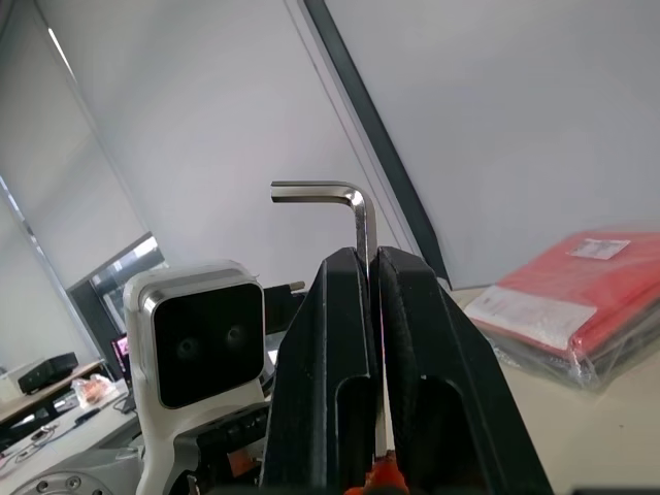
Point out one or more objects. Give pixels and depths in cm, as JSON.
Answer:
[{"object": "white label", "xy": [597, 249], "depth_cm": 46.5}]

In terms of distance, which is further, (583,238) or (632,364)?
(583,238)

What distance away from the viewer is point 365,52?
34.48 inches

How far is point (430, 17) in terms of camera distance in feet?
2.55

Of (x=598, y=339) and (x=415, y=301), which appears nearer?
(x=415, y=301)

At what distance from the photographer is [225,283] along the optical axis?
0.15 m

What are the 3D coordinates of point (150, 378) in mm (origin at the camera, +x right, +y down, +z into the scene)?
(-60, 45, 139)

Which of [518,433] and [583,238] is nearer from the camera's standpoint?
[518,433]

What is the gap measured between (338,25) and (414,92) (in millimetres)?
236

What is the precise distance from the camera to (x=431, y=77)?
80.3 centimetres

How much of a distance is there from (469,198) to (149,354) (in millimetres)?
790

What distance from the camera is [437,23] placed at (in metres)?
0.77

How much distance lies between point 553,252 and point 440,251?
406 millimetres

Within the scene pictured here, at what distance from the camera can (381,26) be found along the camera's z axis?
0.84 metres

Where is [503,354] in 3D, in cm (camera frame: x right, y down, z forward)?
(19.3, 11.6, 44.0)

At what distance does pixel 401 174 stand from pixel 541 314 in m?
0.58

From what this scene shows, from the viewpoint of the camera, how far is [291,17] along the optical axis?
3.206ft

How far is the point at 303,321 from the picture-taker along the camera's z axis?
70 mm
